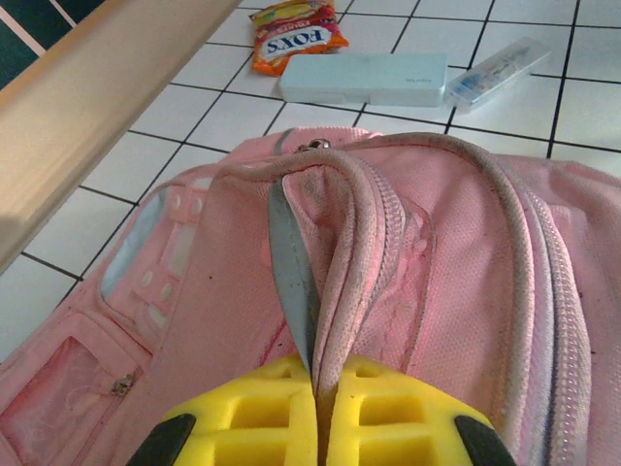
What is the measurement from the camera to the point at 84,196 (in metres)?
0.463

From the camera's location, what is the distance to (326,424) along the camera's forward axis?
0.226 feet

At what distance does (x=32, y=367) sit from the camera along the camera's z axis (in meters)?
0.296

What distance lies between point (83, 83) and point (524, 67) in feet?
1.738

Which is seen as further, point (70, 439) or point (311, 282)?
point (70, 439)

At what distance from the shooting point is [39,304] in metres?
0.388

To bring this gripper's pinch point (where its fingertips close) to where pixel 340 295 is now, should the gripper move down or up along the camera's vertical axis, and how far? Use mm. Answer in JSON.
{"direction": "up", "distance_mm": 21}

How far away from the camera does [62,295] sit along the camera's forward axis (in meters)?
0.388

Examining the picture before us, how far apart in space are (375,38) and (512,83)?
19.6 cm

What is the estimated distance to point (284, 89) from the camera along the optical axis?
18.75 inches

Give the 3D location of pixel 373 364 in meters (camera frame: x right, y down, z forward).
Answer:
(0.014, 0.028, 0.082)

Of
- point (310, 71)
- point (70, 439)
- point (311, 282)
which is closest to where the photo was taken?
point (311, 282)

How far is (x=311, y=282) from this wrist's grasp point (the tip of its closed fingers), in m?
0.022

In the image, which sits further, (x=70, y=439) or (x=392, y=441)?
(x=70, y=439)

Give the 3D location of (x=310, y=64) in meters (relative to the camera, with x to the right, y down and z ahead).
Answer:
(0.003, -0.213, 0.479)

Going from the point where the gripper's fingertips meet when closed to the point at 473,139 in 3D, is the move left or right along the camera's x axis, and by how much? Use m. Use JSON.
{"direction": "right", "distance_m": 0.171}

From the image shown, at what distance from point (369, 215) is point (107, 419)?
28.4cm

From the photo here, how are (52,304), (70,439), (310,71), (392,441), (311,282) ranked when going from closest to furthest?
(392,441), (311,282), (70,439), (52,304), (310,71)

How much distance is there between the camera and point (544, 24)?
0.473m

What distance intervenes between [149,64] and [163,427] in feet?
2.007

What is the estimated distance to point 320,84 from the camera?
0.457 m

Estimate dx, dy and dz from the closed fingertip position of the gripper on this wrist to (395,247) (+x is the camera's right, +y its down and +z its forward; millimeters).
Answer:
(20, -31, 3)

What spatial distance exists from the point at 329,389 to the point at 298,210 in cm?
5.2

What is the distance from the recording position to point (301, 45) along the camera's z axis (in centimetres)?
49.7

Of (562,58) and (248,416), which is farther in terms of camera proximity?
(562,58)

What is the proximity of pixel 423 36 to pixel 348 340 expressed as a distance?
532 mm

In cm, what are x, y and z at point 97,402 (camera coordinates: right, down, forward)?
(-16.2, 12.8, 29.1)
